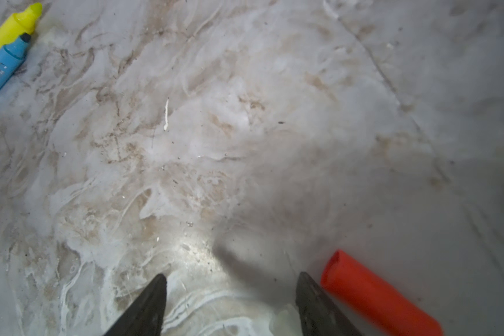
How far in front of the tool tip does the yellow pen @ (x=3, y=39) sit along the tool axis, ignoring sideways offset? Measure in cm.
About 14.9 centimetres along the axis.

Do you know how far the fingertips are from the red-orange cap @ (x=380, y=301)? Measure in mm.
Approximately 61 millimetres.

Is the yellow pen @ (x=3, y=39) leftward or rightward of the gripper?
Left, as far as I can tell.

